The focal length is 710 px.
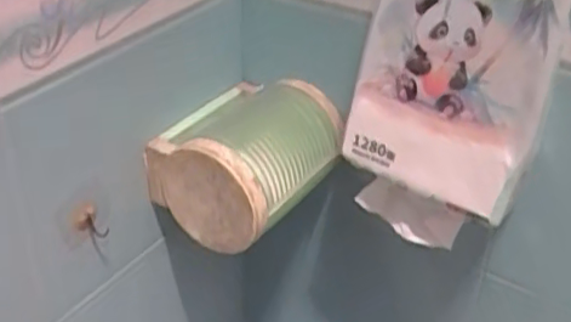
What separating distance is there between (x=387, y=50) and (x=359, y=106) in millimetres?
62

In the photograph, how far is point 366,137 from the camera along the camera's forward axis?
680 mm

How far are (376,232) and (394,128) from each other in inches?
8.88

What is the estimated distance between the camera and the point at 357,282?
933 mm

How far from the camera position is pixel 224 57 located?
85.4 centimetres

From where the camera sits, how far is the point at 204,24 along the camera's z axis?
0.80 meters

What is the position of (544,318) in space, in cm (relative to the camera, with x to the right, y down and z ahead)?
(31.9, 19.4, 89.8)

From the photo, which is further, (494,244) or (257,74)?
(257,74)

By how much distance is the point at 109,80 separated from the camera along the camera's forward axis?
667 mm

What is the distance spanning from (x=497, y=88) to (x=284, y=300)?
19.35 inches

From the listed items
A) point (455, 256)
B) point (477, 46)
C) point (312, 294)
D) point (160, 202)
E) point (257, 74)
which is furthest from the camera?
point (257, 74)

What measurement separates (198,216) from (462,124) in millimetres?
294

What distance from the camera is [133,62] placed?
703mm

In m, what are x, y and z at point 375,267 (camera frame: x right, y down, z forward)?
(0.113, 0.135, 0.909)

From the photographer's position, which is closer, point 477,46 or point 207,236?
point 477,46

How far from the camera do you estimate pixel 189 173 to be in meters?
0.71

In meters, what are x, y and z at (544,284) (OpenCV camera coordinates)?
(0.310, 0.148, 0.871)

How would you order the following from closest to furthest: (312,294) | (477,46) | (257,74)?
(477,46), (312,294), (257,74)

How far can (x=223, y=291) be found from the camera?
0.96m

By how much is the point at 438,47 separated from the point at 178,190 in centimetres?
30.1

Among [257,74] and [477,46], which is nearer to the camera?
[477,46]

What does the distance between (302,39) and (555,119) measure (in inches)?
16.88

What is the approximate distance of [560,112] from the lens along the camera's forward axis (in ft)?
2.30
